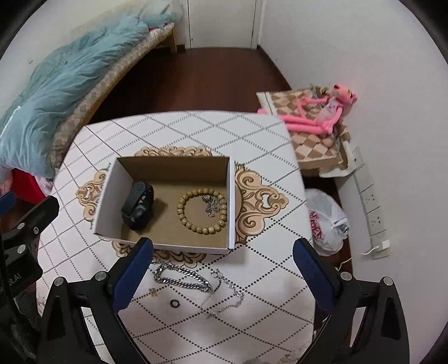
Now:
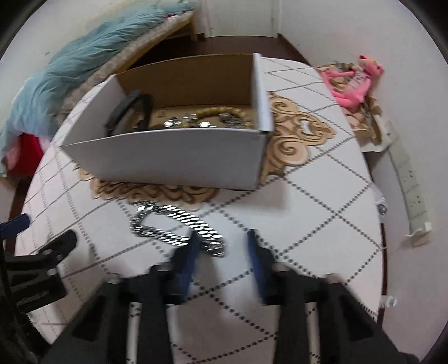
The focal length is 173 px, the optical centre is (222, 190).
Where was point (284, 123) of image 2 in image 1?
[249, 199]
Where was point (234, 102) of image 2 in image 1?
[213, 181]
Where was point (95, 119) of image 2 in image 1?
[110, 202]
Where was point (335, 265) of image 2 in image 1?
[276, 294]
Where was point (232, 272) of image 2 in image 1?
[216, 300]
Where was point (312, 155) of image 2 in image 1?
[267, 225]
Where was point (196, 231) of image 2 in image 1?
[195, 279]
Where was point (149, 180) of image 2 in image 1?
[162, 249]
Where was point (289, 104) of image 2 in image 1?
[255, 178]
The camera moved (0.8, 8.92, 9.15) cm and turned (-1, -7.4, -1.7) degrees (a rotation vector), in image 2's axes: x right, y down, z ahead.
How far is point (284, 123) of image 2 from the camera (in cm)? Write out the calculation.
Match in image 1: (249, 199)
Lens distortion: too large to triangulate
Estimated depth ≈ 18.0 cm
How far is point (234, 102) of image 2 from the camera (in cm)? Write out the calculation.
Match in image 1: (213, 181)
Lens distortion: too large to triangulate
Estimated depth ≈ 19.1 cm
